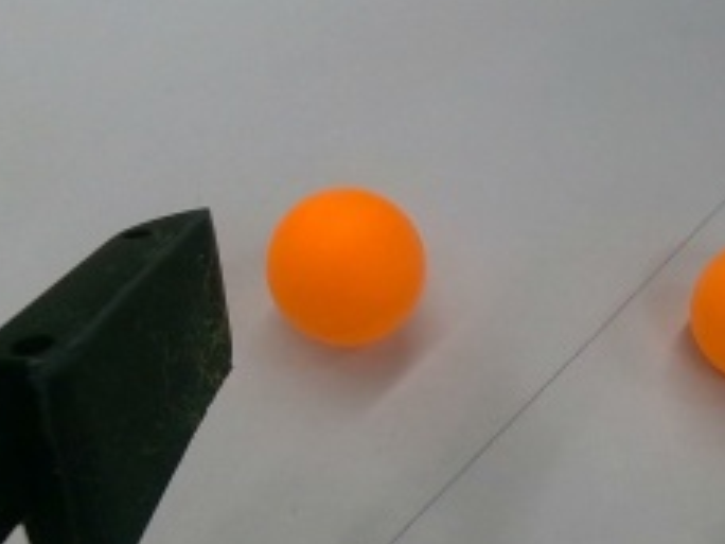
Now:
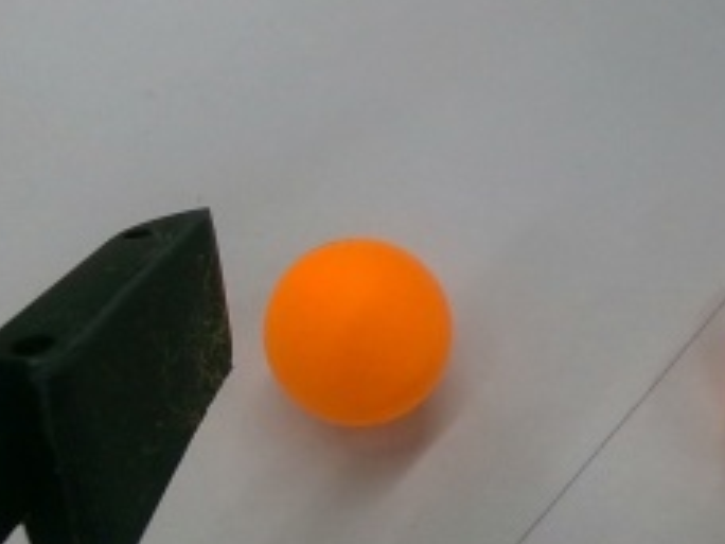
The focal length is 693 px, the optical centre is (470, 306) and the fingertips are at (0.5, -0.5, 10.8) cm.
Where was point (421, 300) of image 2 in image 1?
[401, 244]
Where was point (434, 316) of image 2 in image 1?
[411, 258]
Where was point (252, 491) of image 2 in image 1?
[255, 402]
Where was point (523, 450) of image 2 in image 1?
[488, 374]
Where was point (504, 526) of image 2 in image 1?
[470, 435]
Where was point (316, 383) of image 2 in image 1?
[311, 311]
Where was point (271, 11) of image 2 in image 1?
[274, 22]
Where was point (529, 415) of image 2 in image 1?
[495, 346]
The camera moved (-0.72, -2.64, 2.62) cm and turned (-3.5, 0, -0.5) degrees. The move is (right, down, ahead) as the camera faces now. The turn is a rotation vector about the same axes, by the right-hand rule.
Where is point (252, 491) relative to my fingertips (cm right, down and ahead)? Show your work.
In image 1: (255, 402)
Lens distortion: small
Corrected for the turn = (255, 402) rotated by (3.5, 0, 0.5) degrees = (256, 357)
Disparity in y = 357 − 491 = -134 px
Pixels from centre = 357 − 306 = 51 px
Depth = (focal length × move down − pixels from centre × move ahead) ÷ disparity = (693 × (-2.64) − 51 × 2.62) ÷ (-134) = (-1829.52 − 133.62) ÷ (-134) = -1963.14 ÷ (-134) = 14.7 cm
Right of the camera = (x − centre x) × depth ÷ focal length = (252 − 470) × 14.7 ÷ 693 = -4.6 cm
Down from the camera = (y − centre y) × depth ÷ focal length = (491 − 306) × 14.7 ÷ 693 = 3.9 cm
Offset = (right, down, depth) − fingertips = (-4.6, 3.9, 14.7) − (0.5, -0.5, 10.8) = (-5.1, 4.4, 3.9) cm
Would closing now pinch that exact spot? no
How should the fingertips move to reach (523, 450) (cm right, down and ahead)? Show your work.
In image 1: (488, 374)
Lens distortion: small
Corrected for the turn = (488, 374) rotated by (3.5, 0, 0.5) degrees = (488, 332)
Disparity in y = 332 − 450 = -118 px
Pixels from centre = 332 − 306 = 26 px
Depth = (focal length × move down − pixels from centre × move ahead) ÷ disparity = (693 × (-2.64) − 26 × 2.62) ÷ (-118) = (-1829.52 − 68.12) ÷ (-118) = -1897.64 ÷ (-118) = 16.1 cm
Right of the camera = (x − centre x) × depth ÷ focal length = (523 − 470) × 16.1 ÷ 693 = 1.2 cm
Down from the camera = (y − centre y) × depth ÷ focal length = (450 − 306) × 16.1 ÷ 693 = 3.3 cm
Offset = (right, down, depth) − fingertips = (1.2, 3.3, 16.1) − (0.5, -0.5, 10.8) = (0.7, 3.8, 5.3) cm
Would closing now pinch that exact spot? no
